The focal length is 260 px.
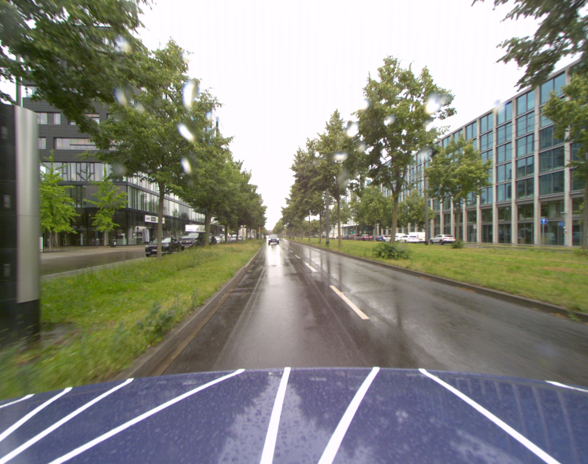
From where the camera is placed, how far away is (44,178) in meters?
30.2

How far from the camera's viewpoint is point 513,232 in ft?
148

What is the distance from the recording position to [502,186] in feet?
156

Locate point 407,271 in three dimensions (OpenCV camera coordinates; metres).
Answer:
(4.82, 1.69, 11.36)

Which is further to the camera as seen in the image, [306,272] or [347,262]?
[347,262]

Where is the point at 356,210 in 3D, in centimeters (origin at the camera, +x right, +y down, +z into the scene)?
(1216, -423, 5254)

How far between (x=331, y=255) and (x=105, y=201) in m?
27.8

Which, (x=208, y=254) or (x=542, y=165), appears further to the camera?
(x=542, y=165)

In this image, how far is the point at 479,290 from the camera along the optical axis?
761cm

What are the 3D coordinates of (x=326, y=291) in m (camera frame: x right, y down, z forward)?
(1.01, 1.89, 8.29)

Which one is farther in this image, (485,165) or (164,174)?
(485,165)

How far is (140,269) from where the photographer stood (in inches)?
410

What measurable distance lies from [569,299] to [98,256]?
26.4 m

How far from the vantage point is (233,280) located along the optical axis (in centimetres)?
899

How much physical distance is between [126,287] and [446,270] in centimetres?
1239

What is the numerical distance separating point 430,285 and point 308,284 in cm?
388

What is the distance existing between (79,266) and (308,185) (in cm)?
1767

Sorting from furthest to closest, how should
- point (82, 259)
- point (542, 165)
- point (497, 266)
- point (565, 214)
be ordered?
point (542, 165)
point (565, 214)
point (497, 266)
point (82, 259)

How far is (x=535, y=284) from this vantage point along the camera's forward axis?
8.63 metres

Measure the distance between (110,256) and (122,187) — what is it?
17378 mm

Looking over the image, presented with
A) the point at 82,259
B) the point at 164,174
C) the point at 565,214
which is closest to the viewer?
the point at 82,259

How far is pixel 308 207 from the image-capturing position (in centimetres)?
3382

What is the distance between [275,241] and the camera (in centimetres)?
4553
